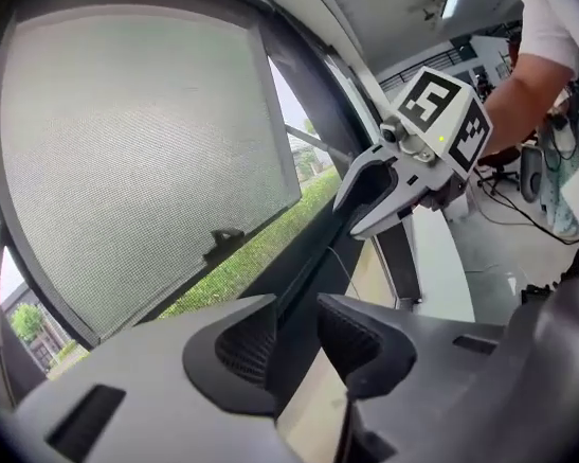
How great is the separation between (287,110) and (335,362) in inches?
27.71

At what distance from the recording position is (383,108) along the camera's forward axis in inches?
79.95

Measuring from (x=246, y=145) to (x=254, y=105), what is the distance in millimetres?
169

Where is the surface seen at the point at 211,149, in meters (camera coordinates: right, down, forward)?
(-0.217, -0.219, 0.382)

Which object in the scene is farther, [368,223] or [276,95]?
[276,95]

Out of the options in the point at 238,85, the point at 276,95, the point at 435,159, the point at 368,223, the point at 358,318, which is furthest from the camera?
the point at 276,95

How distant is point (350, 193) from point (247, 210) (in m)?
0.375

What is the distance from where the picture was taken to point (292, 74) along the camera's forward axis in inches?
16.66

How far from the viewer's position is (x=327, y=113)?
0.441 m

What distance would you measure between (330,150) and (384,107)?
2791 mm

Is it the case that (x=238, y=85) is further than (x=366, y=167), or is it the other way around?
(x=238, y=85)

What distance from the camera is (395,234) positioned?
1.908 feet

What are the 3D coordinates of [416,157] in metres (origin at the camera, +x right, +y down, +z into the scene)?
(0.121, -0.069, 0.117)

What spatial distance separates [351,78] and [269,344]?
2.501 m

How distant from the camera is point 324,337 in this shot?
9.3 cm

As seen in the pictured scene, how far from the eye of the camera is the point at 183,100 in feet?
0.949

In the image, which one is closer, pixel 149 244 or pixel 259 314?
pixel 259 314

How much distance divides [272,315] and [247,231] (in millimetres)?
431

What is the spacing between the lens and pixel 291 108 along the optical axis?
0.516m

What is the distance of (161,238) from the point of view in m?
0.315

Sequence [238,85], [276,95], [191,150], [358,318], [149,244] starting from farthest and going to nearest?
[276,95] → [238,85] → [191,150] → [149,244] → [358,318]

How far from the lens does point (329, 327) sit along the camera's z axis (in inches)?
3.38

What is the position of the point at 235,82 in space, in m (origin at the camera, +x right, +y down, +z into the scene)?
(-0.186, -0.487, 0.388)
